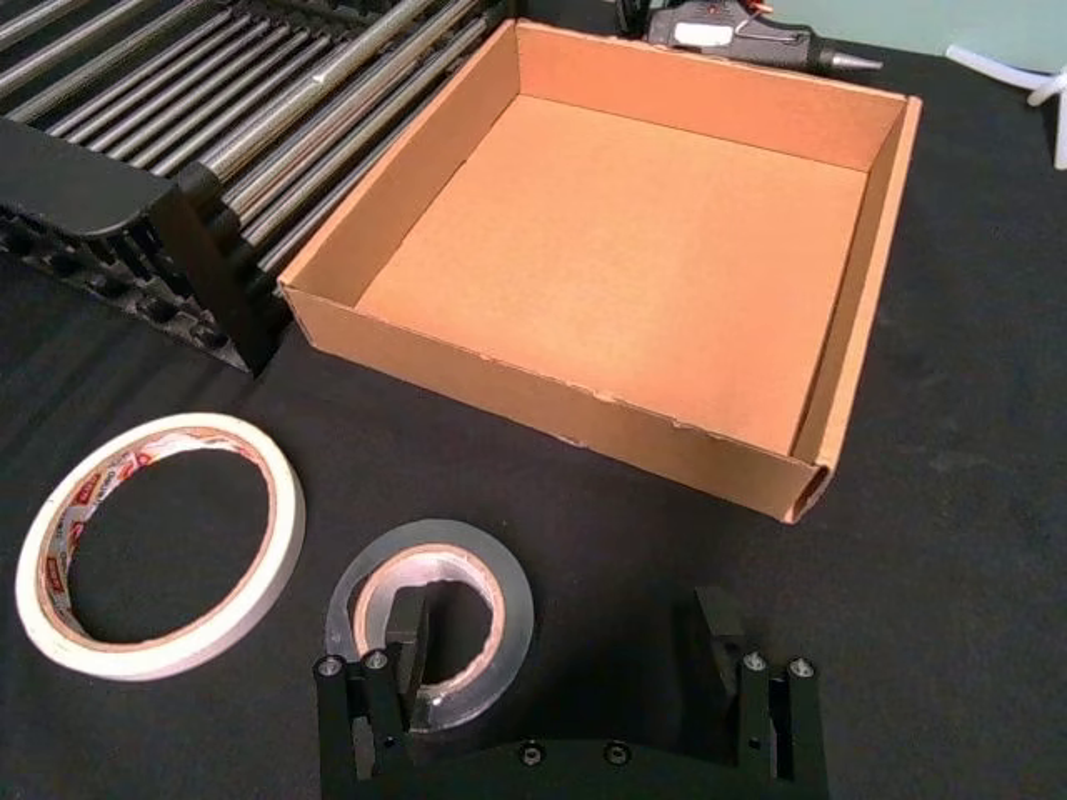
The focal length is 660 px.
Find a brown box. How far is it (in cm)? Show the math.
Position in the image: (551, 425)
Edge pixels: (361, 184), (874, 316)
Span in pixels = sqrt((874 - 361)^2 + (316 - 184)^2) = 530 px
Actual span: about 20.2 cm
Depth = focal length * actual span / span in pixels = 660 * 20.2 / 530 = 25.2 cm
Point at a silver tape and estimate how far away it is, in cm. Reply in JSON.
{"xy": [487, 577], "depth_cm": 19.8}
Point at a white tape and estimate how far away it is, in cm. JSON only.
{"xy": [169, 647], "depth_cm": 19.7}
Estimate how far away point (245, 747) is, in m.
0.191
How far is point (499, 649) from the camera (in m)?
0.190
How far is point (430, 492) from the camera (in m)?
0.235
